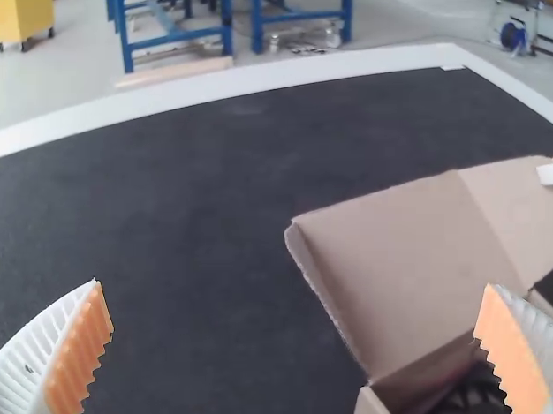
| pixel x=255, y=22 observed depth (meters) | 2.99 |
| pixel x=214, y=106 ↔ pixel x=99, y=68 distance (meters) | 2.82 |
| depth at pixel x=407, y=333 (meters) | 0.31 |
